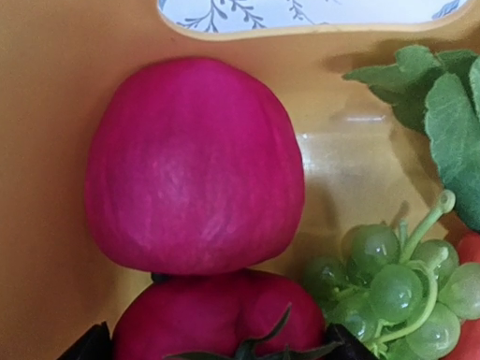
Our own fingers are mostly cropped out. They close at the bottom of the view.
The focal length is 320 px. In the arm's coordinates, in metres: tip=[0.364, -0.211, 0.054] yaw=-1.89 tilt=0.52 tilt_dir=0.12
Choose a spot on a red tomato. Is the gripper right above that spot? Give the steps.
Red tomato: at (184, 314)
Going straight down, the gripper lands at: (217, 343)
Error right in the image ≈ -0.005 m
Error up in the image ≈ 0.016 m
Image right, in the arm's axes = (cos(yaw), sin(yaw)) = (cos(-1.89), sin(-1.89)) = (-0.314, -0.949)
Image up, in the arm's axes = (-sin(yaw), cos(yaw)) = (0.949, -0.314)
Move = error right × image right + error up × image up = -0.005 × (-0.314, -0.949) + 0.016 × (0.949, -0.314) = (0.017, 0.000) m
Goal = tip + move = (0.364, -0.211) + (0.017, 0.000) = (0.381, -0.211) m
Length of the move = √(0.017² + 0.000²) = 0.017 m
Lined up (within 0.02 m)? 0.017 < 0.02, so yes
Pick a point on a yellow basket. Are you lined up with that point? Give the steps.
Yellow basket: at (26, 57)
Going straight down, the gripper lands at: (217, 343)
Error right in the image ≈ -0.041 m
Error up in the image ≈ 0.083 m
Image right, in the arm's axes = (cos(yaw), sin(yaw)) = (cos(-1.89), sin(-1.89)) = (-0.314, -0.949)
Image up, in the arm's axes = (-sin(yaw), cos(yaw)) = (0.949, -0.314)
Move = error right × image right + error up × image up = -0.041 × (-0.314, -0.949) + 0.083 × (0.949, -0.314) = (0.092, 0.013) m
Goal = tip + move = (0.364, -0.211) + (0.092, 0.013) = (0.456, -0.198) m
Length of the move = √(0.092² + 0.013²) = 0.093 m
Lined up (within 0.02 m)? 0.093 ≥ 0.02, so no
